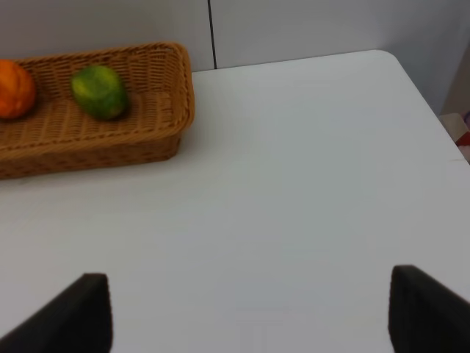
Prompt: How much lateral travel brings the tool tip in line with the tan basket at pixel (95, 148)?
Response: left 15 centimetres

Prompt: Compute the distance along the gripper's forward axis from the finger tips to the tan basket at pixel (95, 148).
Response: 36 centimetres

